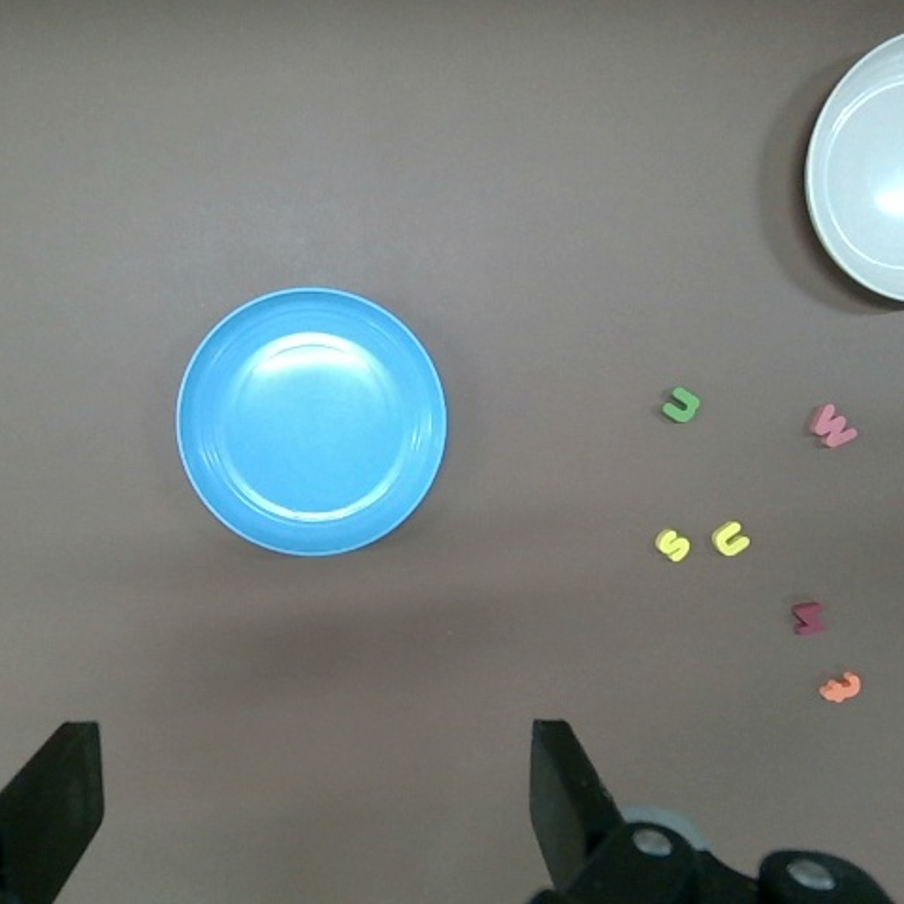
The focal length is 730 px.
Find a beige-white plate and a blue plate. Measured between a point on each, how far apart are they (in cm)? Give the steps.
Beige-white plate: pixel (893, 170), depth ~ 55.4 cm
Blue plate: pixel (313, 420), depth ~ 55.3 cm
Gap in the image plane ~ 48.3 cm
Depth gap = 55.4 - 55.3 = 0.1 cm
Straight-line distance = sqrt(gap in the image plane**2 + depth gap**2) = sqrt(48.3**2 + 0.1**2) = 48.3 cm
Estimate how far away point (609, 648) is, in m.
0.590
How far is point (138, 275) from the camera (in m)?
0.541
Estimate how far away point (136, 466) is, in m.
0.556
